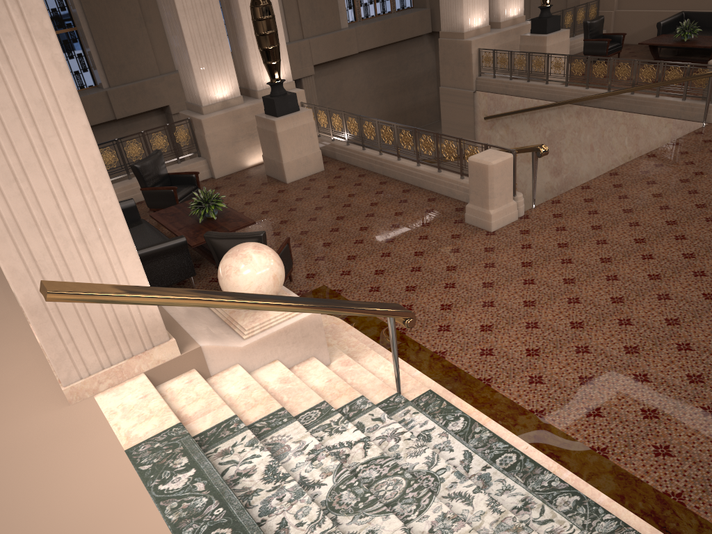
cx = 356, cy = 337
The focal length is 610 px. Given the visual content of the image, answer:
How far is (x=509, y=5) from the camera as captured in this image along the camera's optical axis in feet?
41.9

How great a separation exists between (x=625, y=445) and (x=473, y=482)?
135 cm

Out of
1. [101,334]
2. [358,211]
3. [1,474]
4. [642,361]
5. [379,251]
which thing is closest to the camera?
[1,474]

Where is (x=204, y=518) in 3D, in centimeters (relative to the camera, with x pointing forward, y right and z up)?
(290, -72, -86)

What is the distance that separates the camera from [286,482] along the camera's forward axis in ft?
10.5

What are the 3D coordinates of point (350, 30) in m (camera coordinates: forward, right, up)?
(17.81, -0.17, 8.93)

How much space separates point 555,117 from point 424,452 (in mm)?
9556

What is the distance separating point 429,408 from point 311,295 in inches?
95.0

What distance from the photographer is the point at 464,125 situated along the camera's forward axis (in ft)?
43.6

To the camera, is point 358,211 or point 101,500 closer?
point 101,500

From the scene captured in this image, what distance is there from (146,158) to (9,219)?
6.02 metres

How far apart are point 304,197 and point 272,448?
235 inches

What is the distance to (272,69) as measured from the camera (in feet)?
29.5

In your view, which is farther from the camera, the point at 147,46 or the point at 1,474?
the point at 147,46

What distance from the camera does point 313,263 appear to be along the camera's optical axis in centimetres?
713

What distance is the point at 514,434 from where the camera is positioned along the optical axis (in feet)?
14.5

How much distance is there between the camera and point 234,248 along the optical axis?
454cm

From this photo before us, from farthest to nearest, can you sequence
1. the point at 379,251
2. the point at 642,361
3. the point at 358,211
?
the point at 358,211 > the point at 379,251 > the point at 642,361

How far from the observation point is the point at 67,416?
146 inches

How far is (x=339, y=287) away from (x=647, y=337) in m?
3.04

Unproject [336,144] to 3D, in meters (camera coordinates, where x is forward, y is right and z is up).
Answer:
(10.07, -0.33, 3.16)

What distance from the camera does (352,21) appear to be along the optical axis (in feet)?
61.7

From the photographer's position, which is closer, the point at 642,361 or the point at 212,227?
the point at 642,361
